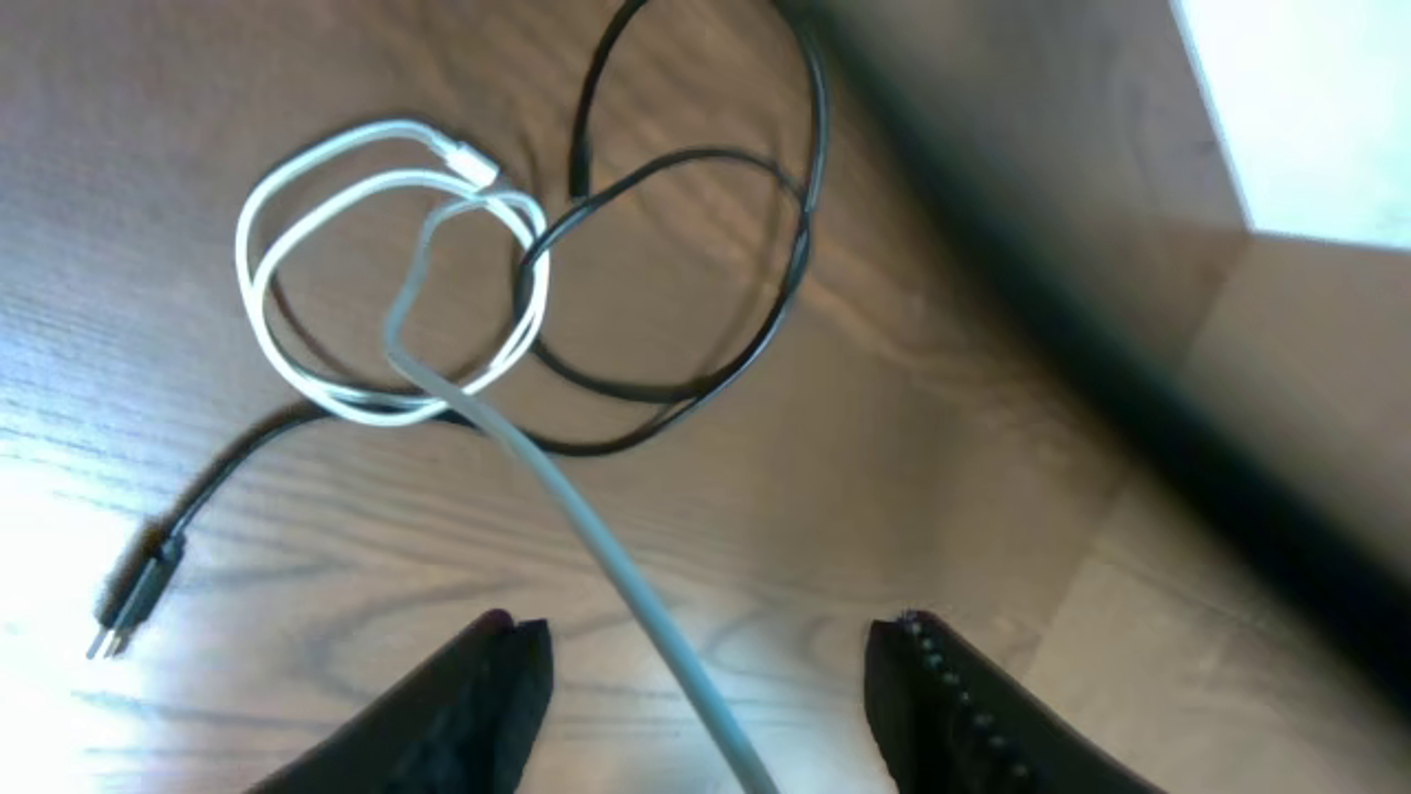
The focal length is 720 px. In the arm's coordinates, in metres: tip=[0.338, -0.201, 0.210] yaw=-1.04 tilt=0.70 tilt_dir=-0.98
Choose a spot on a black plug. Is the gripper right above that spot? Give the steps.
Black plug: at (155, 554)
Where the gripper would land: (309, 297)
Offset right in the image: about -0.064 m
Offset up in the image: about -0.081 m
Image right, in the arm's axes = (cos(yaw), sin(yaw)) = (cos(-1.04), sin(-1.04)) = (0.506, -0.862)
Image up, in the arm's axes = (-sin(yaw), cos(yaw)) = (0.862, 0.506)
Move = offset right * image right + offset up * image up = -0.064 * (0.506, -0.862) + (-0.081) * (0.862, 0.506) = (-0.102, 0.014) m
Target = tip + move = (0.338, -0.201) + (-0.102, 0.014) = (0.236, -0.187) m
Length of the move = sqrt((-0.102)^2 + 0.014^2) = 0.103 m
Lined up (within 0.02 m)? 0.103 >= 0.02, so no
